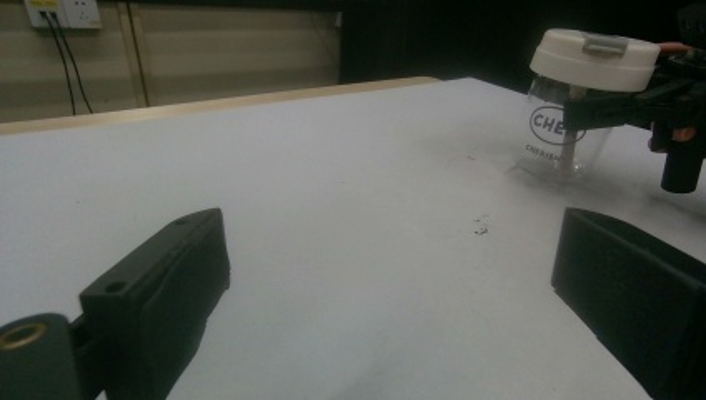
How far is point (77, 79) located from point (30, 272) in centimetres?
139.1

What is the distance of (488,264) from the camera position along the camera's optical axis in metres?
0.23

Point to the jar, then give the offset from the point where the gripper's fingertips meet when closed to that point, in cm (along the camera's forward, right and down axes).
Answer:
(546, 124), offset (19.3, 15.5, -7.2)

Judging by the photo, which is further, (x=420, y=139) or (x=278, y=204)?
(x=420, y=139)

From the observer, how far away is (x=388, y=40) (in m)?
1.49

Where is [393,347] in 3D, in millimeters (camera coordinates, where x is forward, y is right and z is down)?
(172, 19, 70)

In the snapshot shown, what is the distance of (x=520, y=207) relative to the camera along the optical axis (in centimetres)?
29.6

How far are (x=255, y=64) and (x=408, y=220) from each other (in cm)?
163.6

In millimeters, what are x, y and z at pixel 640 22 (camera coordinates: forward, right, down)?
(719, 575, -356)

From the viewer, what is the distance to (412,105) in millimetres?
489

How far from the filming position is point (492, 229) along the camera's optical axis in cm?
26.6

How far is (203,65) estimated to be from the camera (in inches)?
60.38

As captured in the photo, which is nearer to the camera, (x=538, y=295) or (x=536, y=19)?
(x=538, y=295)

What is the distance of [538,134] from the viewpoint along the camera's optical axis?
1.032ft

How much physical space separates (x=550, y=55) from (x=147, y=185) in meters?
0.32

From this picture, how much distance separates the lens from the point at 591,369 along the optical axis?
17.3 centimetres

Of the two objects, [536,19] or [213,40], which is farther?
[213,40]
